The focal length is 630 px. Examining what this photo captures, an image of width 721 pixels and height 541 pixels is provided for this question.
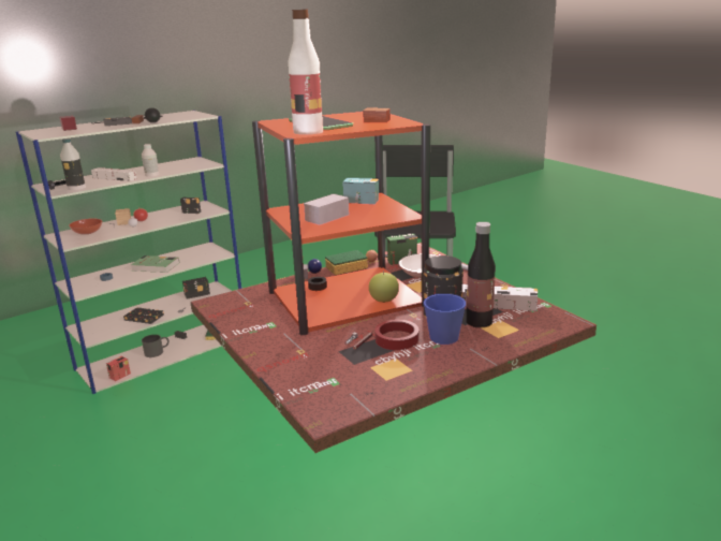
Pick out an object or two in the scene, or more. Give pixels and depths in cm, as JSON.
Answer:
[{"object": "block", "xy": [326, 209], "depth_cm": 139.2}, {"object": "box", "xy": [362, 190], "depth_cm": 151.4}, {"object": "bottle", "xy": [304, 78], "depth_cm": 122.1}]

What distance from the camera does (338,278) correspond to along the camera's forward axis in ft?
5.36

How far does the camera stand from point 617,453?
2.34m

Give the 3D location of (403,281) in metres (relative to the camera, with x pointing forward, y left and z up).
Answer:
(1.629, -0.113, -0.029)

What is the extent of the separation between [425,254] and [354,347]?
0.923ft

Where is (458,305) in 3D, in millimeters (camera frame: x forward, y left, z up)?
(1337, -210, -74)

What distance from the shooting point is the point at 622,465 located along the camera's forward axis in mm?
2278

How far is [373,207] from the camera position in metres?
1.50

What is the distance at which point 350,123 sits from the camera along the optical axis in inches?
52.20

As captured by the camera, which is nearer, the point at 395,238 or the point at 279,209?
the point at 279,209

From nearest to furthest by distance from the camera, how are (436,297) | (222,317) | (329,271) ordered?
(436,297) < (222,317) < (329,271)

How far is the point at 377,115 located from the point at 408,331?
47.3 cm

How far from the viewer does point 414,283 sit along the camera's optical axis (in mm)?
1614

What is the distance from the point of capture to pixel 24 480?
2.36m

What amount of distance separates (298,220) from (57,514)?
1585mm

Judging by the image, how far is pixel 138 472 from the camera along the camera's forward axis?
93.28 inches

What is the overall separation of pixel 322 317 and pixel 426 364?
0.973 ft
